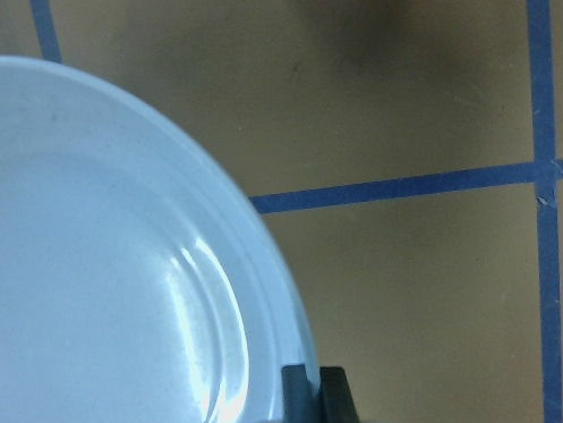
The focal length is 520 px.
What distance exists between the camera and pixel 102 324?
0.17m

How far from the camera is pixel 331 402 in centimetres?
13.6

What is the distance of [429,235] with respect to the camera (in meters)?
0.27

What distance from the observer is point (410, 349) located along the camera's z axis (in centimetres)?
28.4

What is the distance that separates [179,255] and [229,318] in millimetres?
24

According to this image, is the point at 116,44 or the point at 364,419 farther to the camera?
the point at 364,419

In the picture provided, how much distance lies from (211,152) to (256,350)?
5.55 inches

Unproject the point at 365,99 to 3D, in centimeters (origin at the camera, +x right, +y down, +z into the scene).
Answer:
(4.1, -5.5, 25.6)

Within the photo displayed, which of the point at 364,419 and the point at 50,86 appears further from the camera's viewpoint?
the point at 364,419

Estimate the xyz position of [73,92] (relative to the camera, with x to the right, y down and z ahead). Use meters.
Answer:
(-0.054, -0.031, 0.136)

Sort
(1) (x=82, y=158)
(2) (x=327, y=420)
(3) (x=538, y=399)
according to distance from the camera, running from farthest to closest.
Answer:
(3) (x=538, y=399)
(1) (x=82, y=158)
(2) (x=327, y=420)

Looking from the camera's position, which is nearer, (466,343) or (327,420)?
(327,420)

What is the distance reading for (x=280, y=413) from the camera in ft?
0.48

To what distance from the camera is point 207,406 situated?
0.16 meters

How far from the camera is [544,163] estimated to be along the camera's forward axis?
255 mm

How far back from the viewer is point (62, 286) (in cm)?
16.4

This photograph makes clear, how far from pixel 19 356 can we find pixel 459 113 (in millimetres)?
212

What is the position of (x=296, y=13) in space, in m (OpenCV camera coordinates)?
(0.007, -0.095, 0.250)

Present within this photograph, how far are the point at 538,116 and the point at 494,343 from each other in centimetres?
11.9

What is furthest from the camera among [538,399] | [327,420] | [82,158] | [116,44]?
[538,399]

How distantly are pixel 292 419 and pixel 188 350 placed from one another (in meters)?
0.05

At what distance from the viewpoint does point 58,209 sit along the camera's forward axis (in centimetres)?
15.7

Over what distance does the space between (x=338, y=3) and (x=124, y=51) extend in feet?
0.36
